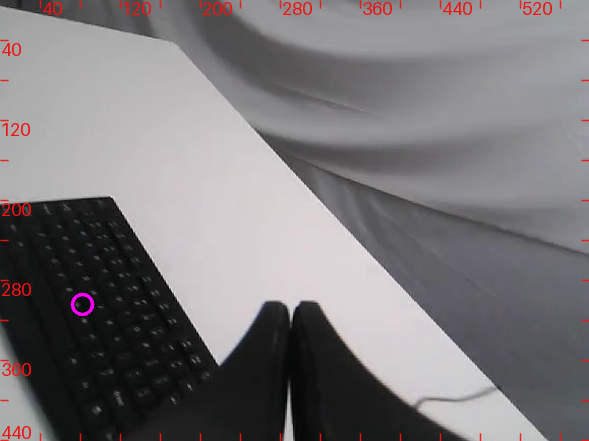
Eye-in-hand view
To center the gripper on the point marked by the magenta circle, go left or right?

left

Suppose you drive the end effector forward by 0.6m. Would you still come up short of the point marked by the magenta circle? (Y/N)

N

